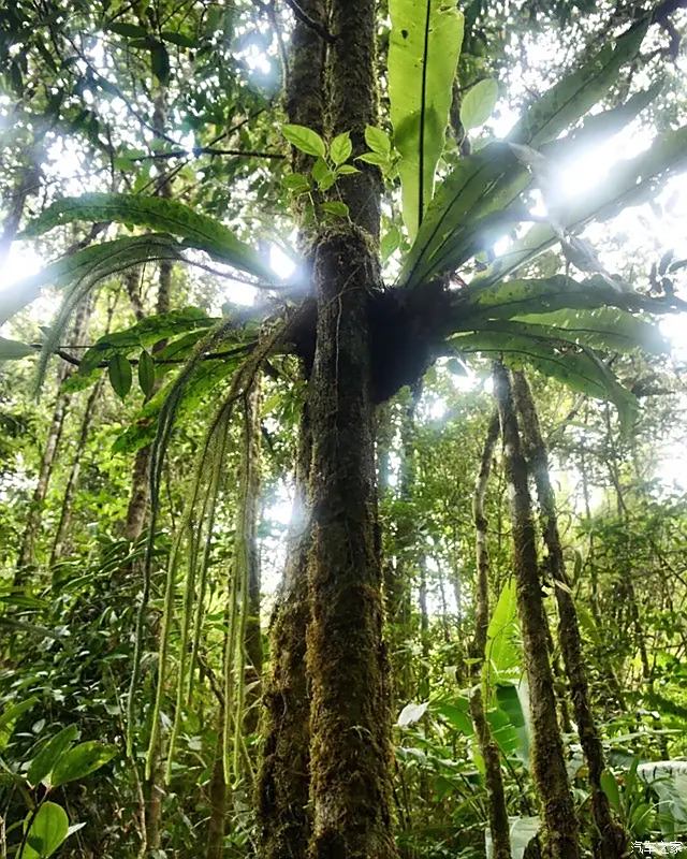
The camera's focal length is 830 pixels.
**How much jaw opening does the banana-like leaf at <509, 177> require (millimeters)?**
Probably around 107 millimeters.

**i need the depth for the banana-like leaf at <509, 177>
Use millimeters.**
About 1677 millimeters from the camera.

